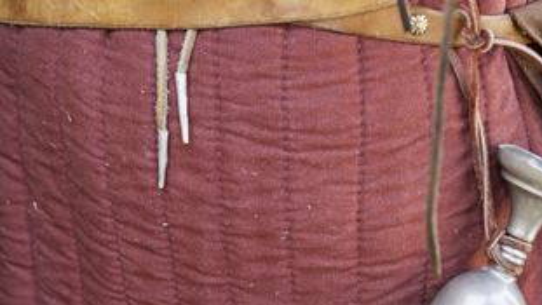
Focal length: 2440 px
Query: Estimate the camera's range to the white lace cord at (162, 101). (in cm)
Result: 137.1 cm.
